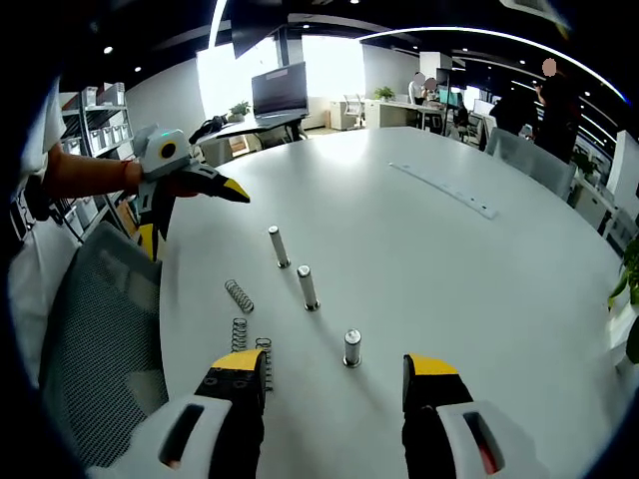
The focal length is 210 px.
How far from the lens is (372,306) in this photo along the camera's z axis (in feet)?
0.730

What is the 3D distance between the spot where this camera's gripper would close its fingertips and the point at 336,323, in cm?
8.6

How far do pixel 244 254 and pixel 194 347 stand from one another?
6.02 inches

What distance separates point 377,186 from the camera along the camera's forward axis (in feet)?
1.384

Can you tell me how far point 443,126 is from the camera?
3.114m

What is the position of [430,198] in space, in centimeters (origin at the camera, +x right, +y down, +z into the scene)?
(20.3, -11.3, 38.2)

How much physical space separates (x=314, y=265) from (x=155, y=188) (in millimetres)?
254

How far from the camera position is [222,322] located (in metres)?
0.215

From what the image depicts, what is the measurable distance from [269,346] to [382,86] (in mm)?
5778

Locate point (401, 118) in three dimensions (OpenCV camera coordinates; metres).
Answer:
(1.400, -2.639, 3.327)

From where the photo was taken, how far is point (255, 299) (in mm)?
238

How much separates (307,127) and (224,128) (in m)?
2.484

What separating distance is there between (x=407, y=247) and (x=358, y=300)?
11.2cm

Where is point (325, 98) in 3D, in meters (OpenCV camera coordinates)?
(-0.082, -3.388, 3.696)

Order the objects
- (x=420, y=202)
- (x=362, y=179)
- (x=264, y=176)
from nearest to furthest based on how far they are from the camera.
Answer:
(x=420, y=202) → (x=362, y=179) → (x=264, y=176)

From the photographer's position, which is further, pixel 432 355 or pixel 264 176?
pixel 264 176

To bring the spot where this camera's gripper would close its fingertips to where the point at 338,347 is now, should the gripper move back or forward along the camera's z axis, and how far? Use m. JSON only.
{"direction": "forward", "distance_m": 0.066}

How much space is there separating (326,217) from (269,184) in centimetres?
21.3

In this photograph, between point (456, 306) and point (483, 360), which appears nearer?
point (483, 360)

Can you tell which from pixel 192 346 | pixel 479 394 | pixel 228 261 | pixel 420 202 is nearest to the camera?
pixel 479 394

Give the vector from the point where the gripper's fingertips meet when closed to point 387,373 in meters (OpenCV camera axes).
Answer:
(0.050, 0.049, 0.042)

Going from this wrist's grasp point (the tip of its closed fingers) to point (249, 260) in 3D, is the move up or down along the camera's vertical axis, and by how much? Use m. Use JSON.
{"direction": "up", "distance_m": 0.052}

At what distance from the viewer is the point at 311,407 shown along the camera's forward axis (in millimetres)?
150

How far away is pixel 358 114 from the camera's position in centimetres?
363.4

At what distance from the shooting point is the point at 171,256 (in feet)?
1.004

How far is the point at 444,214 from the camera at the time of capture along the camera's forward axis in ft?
1.118

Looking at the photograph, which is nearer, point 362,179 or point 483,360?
point 483,360
